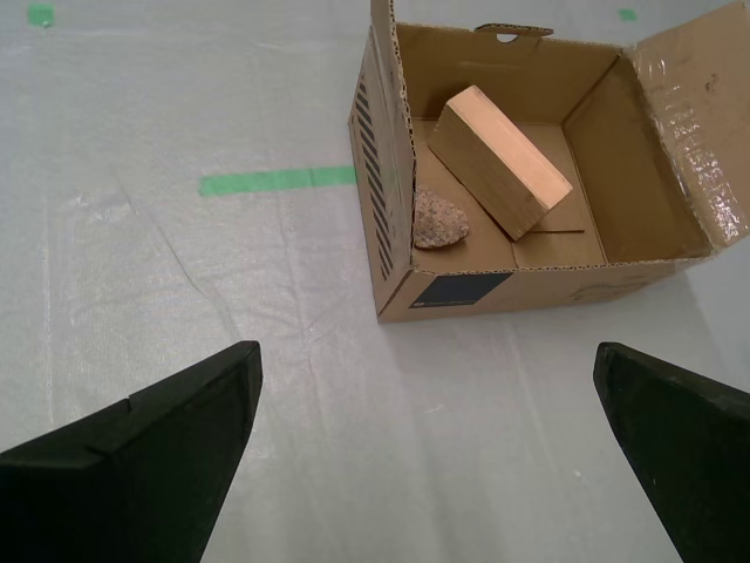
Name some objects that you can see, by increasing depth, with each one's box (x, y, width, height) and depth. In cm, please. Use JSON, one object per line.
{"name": "cardboard box", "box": [349, 0, 401, 321], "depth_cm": 37.3}
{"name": "wooden block", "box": [429, 86, 143, 154], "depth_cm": 37.5}
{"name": "brown rock", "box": [414, 185, 55, 65], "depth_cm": 38.0}
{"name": "green tape strip", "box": [198, 167, 158, 30], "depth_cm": 40.0}

